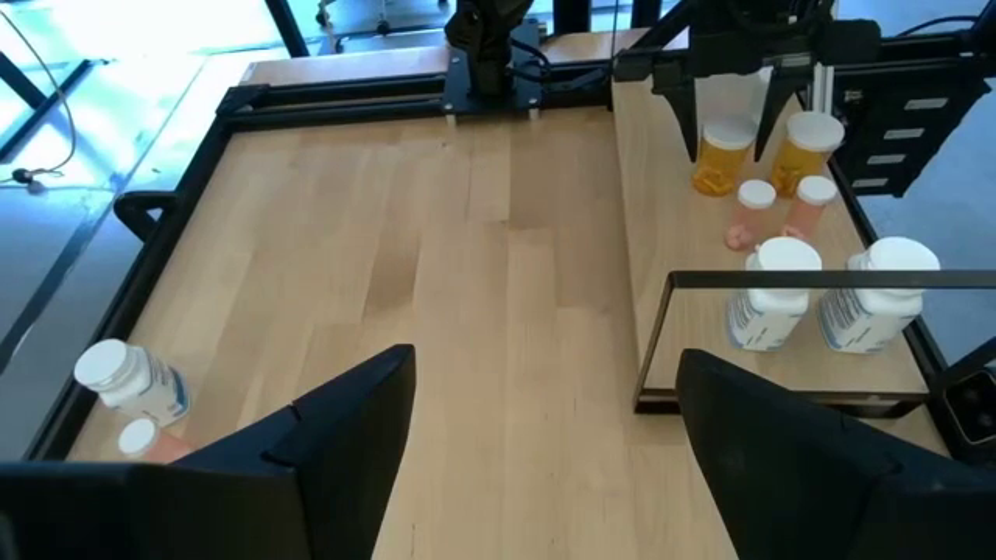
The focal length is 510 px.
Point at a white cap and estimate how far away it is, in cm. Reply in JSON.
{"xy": [814, 126], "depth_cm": 42.7}
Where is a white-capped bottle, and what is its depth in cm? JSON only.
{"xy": [136, 383], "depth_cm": 39.8}
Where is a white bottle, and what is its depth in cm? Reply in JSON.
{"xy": [766, 311], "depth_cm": 34.1}
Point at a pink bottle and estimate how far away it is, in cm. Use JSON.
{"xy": [755, 193], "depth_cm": 39.3}
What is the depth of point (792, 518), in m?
0.07
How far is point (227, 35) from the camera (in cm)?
262.0
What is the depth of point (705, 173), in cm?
46.4
